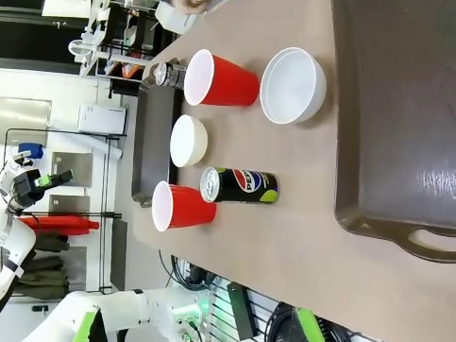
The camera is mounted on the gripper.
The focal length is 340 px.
### Need to know how long the dark can at pixel [221, 184] is before moving on.
The real-world length of the dark can at pixel [221, 184] comes to approximately 122 millimeters.

### Which is further off, the tray at pixel [413, 47] or the dark can at pixel [221, 184]?
Looking at the tray at pixel [413, 47] and the dark can at pixel [221, 184], the one further back is the dark can.

### Give your best guess for how wide the dark can at pixel [221, 184] is.
Measured across, the dark can at pixel [221, 184] comes to 46 millimeters.

### How far off is the white bowl at pixel [295, 83] from whoever took this picture?
In this image, the depth of the white bowl at pixel [295, 83] is roughly 489 millimeters.

